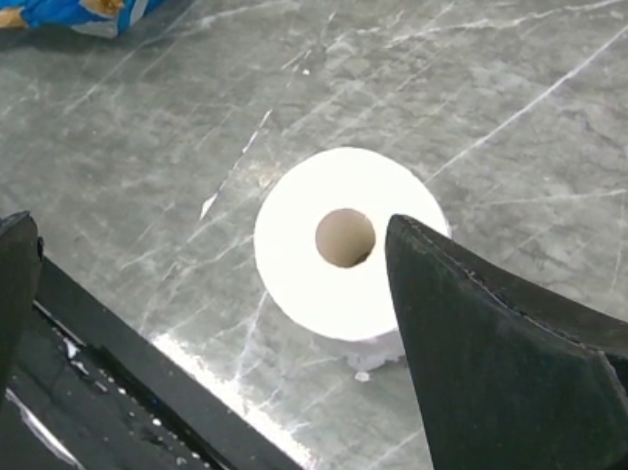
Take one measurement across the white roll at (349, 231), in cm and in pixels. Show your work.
Physical span ≈ 10.8 cm
Edges: (312, 331), (379, 155)
Apparent span = √((379 - 312)² + (331 - 155)²) = 188 px
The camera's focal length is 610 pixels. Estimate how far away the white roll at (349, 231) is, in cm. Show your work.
Depth = focal length × physical span / apparent span = 610 × 10.8 / 188 = 35.0 cm
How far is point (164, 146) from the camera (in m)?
0.54
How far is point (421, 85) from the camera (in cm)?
47.2
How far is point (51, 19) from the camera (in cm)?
53.3
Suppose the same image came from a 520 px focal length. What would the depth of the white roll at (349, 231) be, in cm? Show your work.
Depth = focal length × physical span / apparent span = 520 × 10.8 / 188 = 29.9 cm
